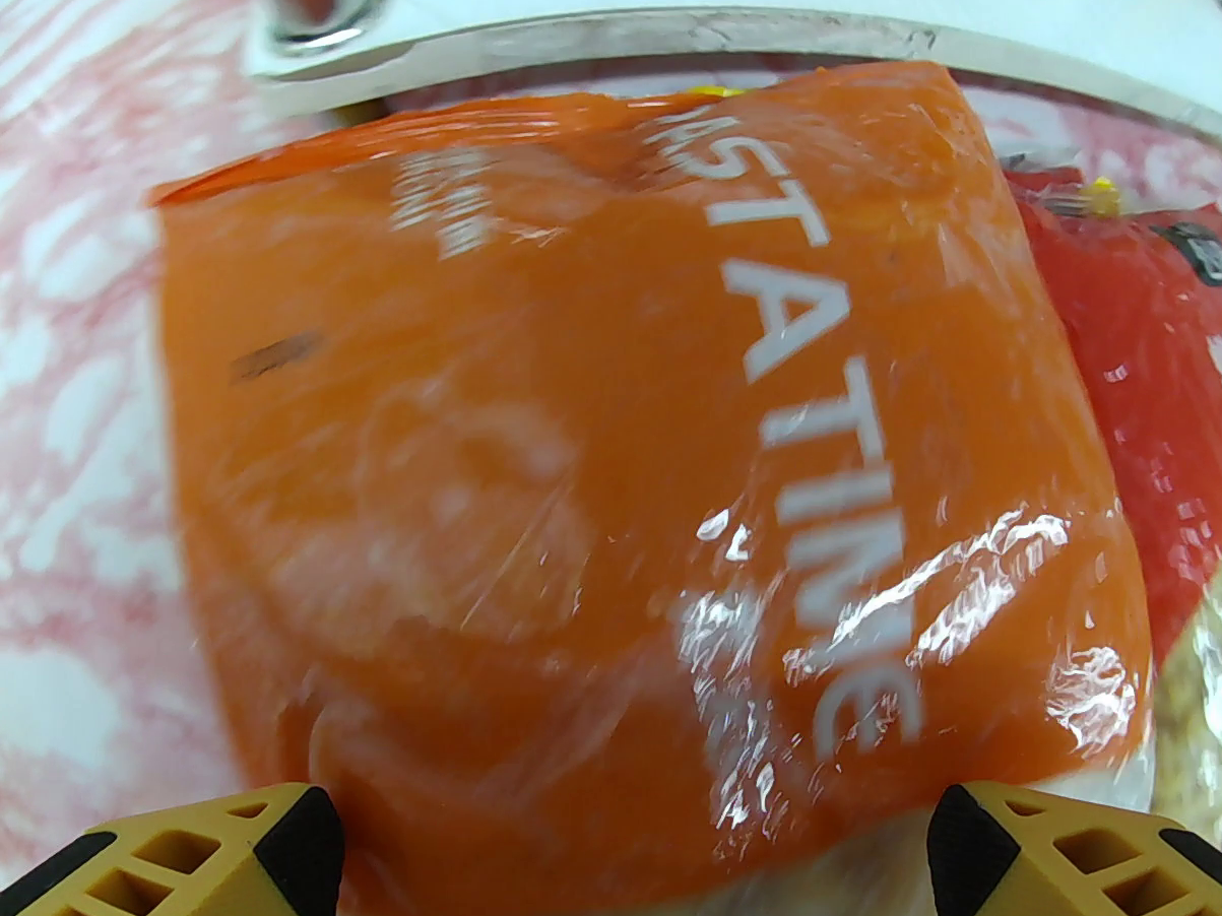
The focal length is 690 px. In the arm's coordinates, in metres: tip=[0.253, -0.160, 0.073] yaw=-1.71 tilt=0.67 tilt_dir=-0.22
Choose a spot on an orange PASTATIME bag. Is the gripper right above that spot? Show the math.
Orange PASTATIME bag: at (570, 430)
Spot straight below the gripper: (595, 813)
Error right in the image ≈ -0.003 m
Error up in the image ≈ 0.052 m
Image right, in the arm's axes = (cos(yaw), sin(yaw)) = (cos(-1.71), sin(-1.71)) = (-0.139, -0.990)
Image up, in the arm's axes = (-sin(yaw), cos(yaw)) = (0.990, -0.139)
Move = error right × image right + error up × image up = -0.003 × (-0.139, -0.990) + 0.052 × (0.990, -0.139) = (0.052, -0.004) m
Goal = tip + move = (0.253, -0.160) + (0.052, -0.004) = (0.305, -0.164) m
Length of the move = √(0.052² + (-0.004)²) = 0.052 m
Lined up (within 0.02 m)? 0.052 ≥ 0.02, so no
